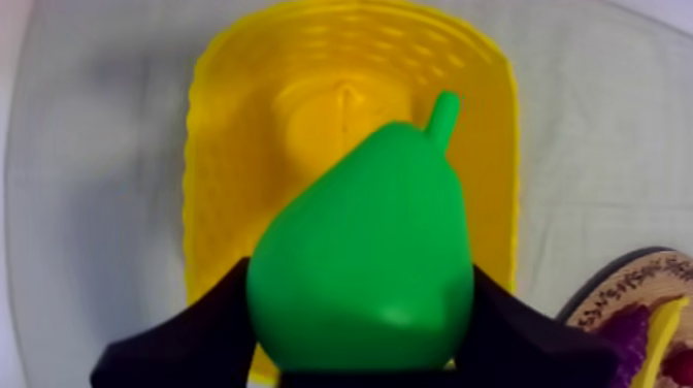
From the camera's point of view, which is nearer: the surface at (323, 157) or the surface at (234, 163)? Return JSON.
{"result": "surface at (234, 163)"}

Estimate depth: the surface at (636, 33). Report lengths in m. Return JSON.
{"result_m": 0.341}

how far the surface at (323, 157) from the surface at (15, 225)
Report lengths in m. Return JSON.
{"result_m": 0.320}

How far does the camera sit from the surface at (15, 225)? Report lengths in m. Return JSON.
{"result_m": 0.298}

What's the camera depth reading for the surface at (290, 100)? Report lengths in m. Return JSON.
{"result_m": 0.312}

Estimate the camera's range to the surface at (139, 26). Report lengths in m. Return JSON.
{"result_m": 0.302}

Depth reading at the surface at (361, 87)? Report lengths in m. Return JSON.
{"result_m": 0.315}

